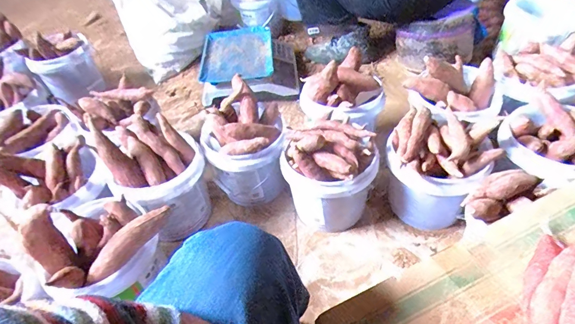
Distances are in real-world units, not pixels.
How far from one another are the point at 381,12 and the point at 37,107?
1.105 m

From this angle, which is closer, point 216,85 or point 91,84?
point 216,85

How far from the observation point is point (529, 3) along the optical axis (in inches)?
48.14

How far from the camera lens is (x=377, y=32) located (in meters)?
1.515

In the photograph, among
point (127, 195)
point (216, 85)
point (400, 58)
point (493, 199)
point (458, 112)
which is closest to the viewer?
point (493, 199)

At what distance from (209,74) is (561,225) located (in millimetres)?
1044

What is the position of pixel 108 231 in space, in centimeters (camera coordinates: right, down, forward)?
(-34.3, 13.3, 69.3)

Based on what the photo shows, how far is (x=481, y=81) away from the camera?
0.912 metres

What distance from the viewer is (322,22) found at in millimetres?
1405

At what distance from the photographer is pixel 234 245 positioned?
340 millimetres

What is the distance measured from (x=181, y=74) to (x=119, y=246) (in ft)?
3.131

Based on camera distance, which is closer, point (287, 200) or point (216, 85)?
point (287, 200)

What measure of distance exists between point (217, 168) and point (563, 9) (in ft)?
4.125

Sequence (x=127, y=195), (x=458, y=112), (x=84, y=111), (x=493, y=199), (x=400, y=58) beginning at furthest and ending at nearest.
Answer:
1. (x=400, y=58)
2. (x=84, y=111)
3. (x=458, y=112)
4. (x=127, y=195)
5. (x=493, y=199)

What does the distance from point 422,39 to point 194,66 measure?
833mm

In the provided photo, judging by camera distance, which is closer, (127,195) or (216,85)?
(127,195)

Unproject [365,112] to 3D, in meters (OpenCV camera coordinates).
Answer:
(0.192, -0.122, 0.894)

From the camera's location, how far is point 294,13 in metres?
1.564

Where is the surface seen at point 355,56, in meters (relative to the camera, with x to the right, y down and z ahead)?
(0.177, -0.275, 0.944)

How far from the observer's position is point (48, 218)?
60.7 cm

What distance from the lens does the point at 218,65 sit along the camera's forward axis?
127.1cm

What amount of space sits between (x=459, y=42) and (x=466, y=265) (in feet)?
3.279

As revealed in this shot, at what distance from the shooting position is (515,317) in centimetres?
40.1
